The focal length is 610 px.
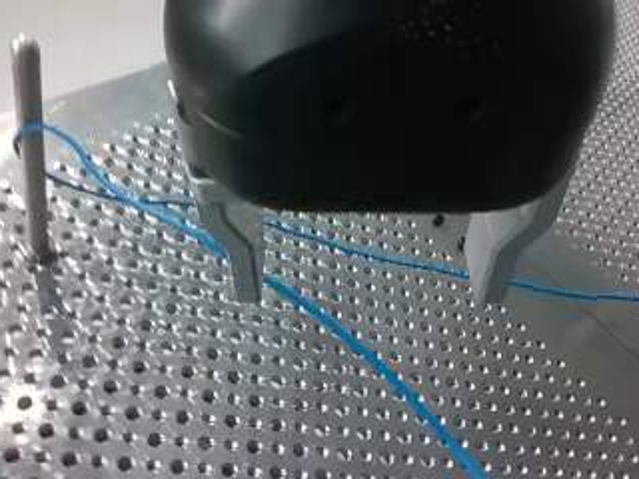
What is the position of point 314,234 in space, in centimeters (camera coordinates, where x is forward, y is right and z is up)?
(46.4, -0.4, 0.4)

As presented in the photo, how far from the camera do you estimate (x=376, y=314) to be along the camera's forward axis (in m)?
0.441

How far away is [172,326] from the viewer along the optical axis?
38.5 cm

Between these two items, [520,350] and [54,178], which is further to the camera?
[520,350]

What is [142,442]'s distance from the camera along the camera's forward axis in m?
0.338

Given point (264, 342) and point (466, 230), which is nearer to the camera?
point (264, 342)

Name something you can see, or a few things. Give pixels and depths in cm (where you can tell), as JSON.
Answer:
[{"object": "plain post", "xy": [28, 168], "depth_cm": 31.9}, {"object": "cable", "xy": [334, 326]}]

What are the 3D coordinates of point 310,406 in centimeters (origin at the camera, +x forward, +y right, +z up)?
(38.2, -0.6, -10.6)

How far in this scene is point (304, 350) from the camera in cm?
40.4

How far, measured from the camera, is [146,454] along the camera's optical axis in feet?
1.099

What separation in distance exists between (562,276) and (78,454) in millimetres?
406

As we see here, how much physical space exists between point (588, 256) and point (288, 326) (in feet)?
1.006

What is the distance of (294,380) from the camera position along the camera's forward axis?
390 mm

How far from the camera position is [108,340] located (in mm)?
367

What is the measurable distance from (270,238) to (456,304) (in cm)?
15.4

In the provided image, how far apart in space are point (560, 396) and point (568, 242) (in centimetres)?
16.5

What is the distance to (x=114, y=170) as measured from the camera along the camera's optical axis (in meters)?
0.443
